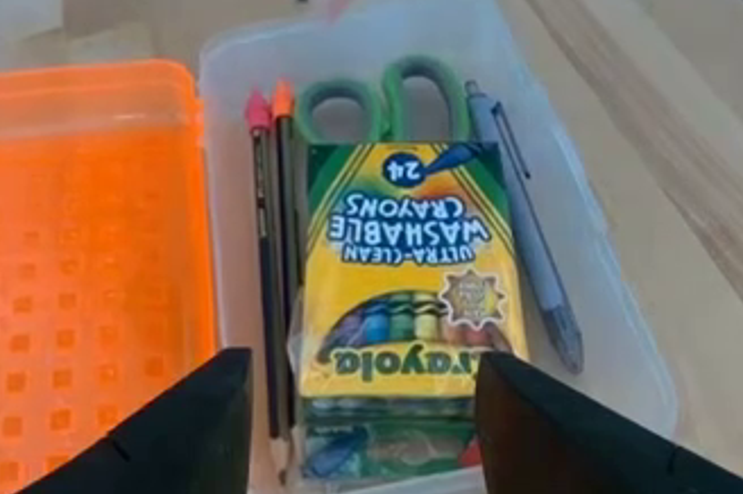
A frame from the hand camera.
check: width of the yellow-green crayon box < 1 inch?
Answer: no
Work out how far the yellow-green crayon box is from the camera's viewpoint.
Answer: The depth is 9.4 inches.
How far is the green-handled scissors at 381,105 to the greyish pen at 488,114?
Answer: Around 1.8 inches.
